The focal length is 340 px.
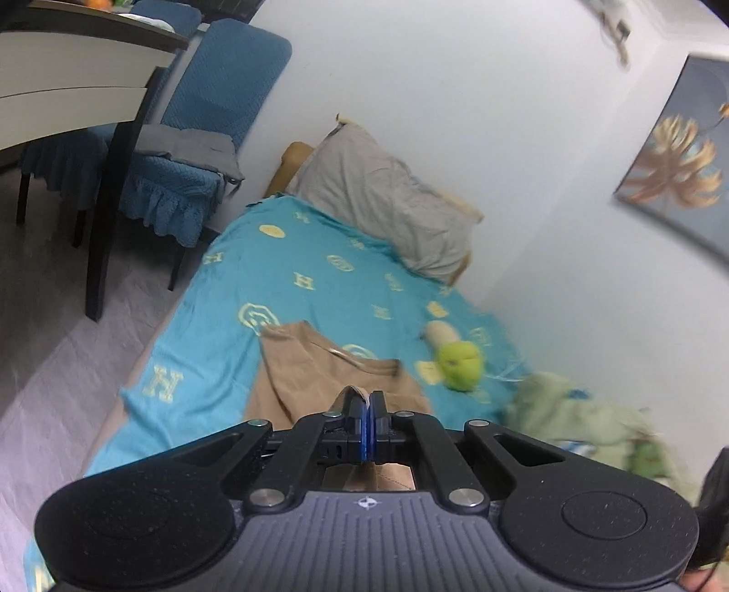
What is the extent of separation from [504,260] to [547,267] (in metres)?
0.24

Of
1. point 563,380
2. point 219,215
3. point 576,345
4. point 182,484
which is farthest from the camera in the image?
point 219,215

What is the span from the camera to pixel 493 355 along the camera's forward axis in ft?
3.38

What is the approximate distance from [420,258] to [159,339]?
944mm

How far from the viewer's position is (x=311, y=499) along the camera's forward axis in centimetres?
6.2

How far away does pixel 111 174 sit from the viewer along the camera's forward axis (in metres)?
0.54

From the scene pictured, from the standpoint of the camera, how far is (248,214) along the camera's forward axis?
2.784 feet

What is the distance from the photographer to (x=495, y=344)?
113.0 cm

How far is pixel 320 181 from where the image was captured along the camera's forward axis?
1.04m

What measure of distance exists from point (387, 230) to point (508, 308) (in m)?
0.69

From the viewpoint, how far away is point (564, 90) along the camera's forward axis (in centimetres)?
105.9

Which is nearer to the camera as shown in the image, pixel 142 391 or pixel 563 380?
pixel 142 391

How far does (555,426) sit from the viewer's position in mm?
541

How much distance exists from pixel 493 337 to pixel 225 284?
932 mm

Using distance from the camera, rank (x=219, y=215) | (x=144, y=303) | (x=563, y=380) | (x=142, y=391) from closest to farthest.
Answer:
(x=142, y=391), (x=563, y=380), (x=144, y=303), (x=219, y=215)

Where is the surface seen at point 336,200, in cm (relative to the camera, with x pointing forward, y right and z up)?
(105.7, -10.3, 38.6)

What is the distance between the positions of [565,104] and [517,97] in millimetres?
261

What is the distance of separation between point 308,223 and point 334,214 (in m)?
0.12

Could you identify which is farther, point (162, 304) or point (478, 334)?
point (478, 334)

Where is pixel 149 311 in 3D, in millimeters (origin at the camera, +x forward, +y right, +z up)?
(905, -677, 28)

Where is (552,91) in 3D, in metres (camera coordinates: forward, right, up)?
(1.067, 0.799, 0.989)

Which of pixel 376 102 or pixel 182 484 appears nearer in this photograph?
pixel 182 484

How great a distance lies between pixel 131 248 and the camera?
1037 millimetres
